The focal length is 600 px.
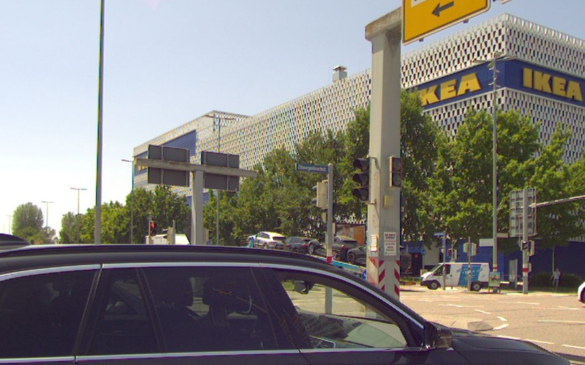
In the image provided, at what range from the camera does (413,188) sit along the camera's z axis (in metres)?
59.3

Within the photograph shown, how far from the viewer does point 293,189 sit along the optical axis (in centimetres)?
7307

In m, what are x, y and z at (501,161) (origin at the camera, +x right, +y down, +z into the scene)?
(18.61, -1.63, 56.43)

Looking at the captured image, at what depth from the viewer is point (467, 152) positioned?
5414 centimetres

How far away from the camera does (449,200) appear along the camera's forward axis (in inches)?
2131

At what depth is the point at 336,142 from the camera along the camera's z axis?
75871mm

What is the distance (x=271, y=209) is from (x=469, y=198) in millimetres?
32849

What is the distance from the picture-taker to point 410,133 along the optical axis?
207 feet

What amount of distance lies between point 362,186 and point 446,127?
58.4 m

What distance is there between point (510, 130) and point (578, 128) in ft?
85.0

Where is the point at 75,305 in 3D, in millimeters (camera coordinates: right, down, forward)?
(-869, 471, 2291)

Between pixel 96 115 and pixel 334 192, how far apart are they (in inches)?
2107

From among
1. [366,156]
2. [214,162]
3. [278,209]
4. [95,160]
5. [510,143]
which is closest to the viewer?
[366,156]

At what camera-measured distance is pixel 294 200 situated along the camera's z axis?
70.6 m

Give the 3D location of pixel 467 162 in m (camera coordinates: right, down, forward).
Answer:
(15.18, -1.56, 54.78)

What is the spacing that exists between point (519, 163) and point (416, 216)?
35.7 ft

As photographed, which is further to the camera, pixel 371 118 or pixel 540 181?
pixel 540 181

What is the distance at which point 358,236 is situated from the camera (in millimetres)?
13370

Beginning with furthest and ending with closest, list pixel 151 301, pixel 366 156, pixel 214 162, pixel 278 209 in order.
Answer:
pixel 278 209, pixel 214 162, pixel 366 156, pixel 151 301

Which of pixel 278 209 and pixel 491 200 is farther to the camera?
pixel 278 209

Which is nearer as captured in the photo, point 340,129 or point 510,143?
point 510,143

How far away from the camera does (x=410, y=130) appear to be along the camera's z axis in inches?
2539

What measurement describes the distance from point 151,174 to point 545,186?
35319 mm
